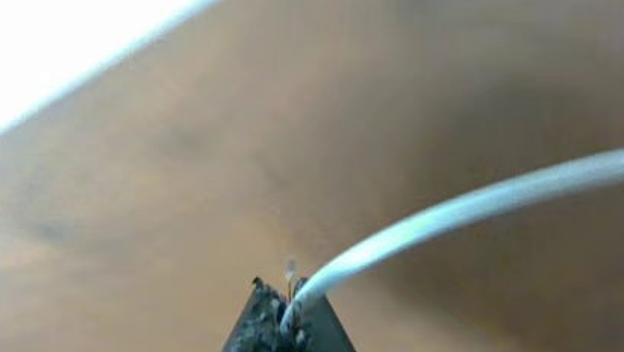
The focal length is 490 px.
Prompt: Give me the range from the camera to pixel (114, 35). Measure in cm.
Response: 30.9 cm

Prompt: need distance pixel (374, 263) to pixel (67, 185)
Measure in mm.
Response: 194 mm

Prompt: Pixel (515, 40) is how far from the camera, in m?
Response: 0.201 m

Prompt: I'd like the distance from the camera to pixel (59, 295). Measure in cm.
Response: 25.8 cm

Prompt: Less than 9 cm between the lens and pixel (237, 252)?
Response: No

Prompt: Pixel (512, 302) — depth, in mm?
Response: 172 mm

